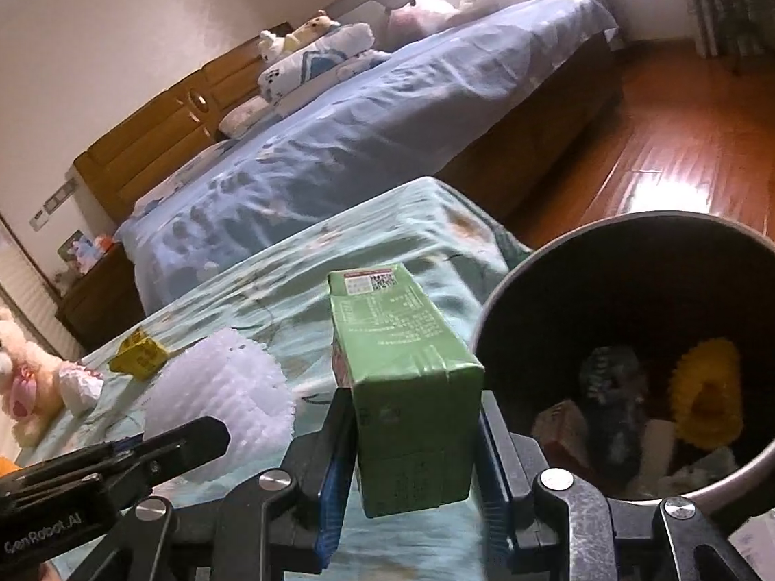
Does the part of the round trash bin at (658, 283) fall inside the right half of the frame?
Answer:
yes
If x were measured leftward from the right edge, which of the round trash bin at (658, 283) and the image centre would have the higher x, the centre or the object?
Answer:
the centre
